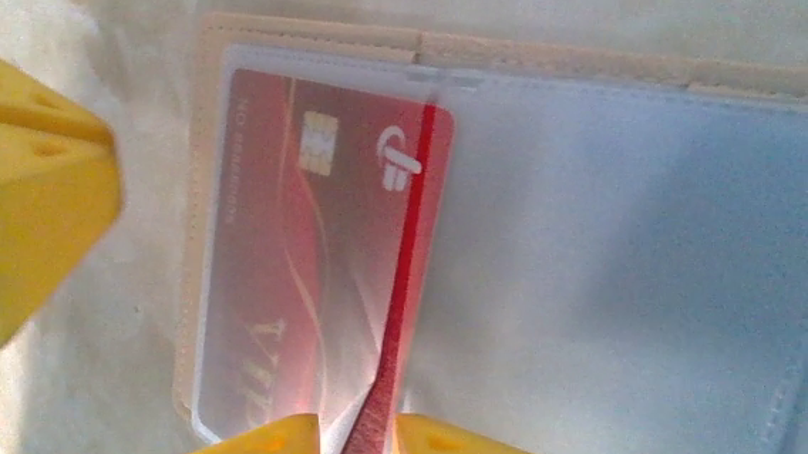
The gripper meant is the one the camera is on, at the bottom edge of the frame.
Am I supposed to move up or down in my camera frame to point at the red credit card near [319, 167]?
up
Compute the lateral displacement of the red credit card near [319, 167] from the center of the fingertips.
0.8 centimeters left
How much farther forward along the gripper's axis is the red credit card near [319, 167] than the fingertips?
4.3 centimeters
